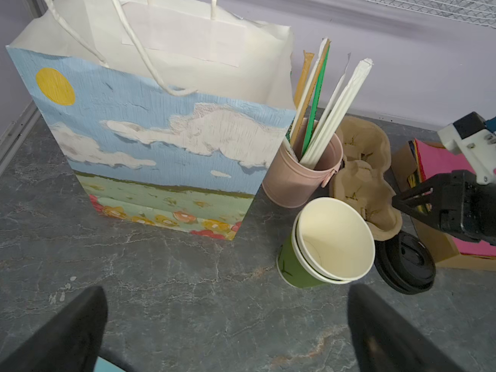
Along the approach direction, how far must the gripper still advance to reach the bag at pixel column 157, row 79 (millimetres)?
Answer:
118 mm
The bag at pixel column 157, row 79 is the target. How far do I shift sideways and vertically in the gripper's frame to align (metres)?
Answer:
Left: 0.041 m, up: 0.053 m
